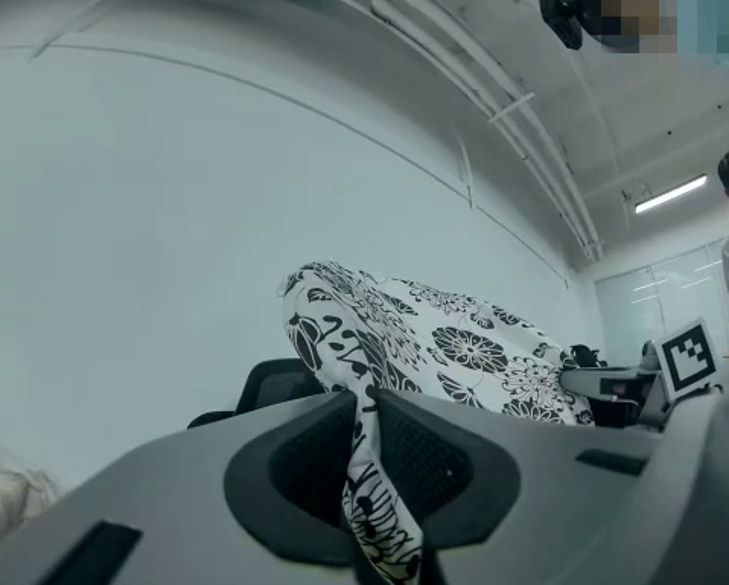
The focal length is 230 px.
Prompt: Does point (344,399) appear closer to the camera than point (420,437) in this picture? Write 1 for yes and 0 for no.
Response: 0

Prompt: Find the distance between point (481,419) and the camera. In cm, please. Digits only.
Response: 7.5

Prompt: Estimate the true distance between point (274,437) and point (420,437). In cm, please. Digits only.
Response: 5.0

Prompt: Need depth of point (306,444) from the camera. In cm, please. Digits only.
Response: 7.3

